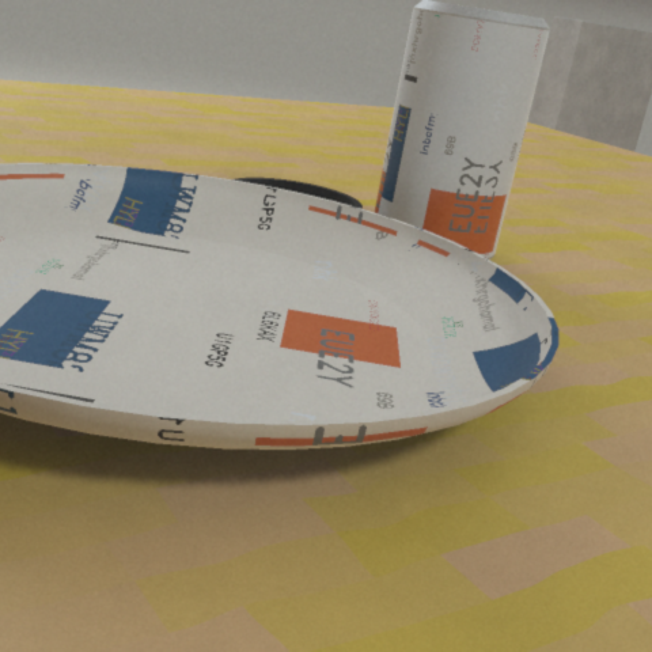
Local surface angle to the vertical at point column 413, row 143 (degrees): 0 deg
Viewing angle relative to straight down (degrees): 70 deg
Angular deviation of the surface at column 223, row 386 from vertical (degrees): 90 deg
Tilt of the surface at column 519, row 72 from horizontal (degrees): 90 deg
